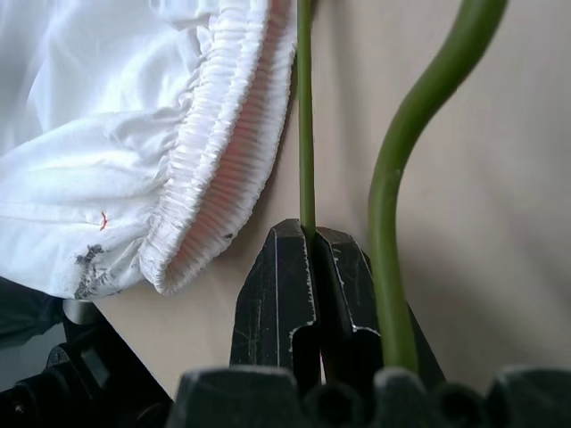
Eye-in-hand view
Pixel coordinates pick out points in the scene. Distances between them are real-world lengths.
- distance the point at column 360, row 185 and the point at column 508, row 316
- 0.049m.
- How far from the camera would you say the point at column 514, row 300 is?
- 0.082m.
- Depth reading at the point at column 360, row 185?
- 0.103m.
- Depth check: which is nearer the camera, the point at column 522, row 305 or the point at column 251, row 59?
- The point at column 522, row 305.
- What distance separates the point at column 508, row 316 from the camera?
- 0.082m.
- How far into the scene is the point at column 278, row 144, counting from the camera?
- 0.118m.
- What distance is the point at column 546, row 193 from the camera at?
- 0.079m.
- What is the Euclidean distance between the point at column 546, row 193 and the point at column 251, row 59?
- 0.086m.
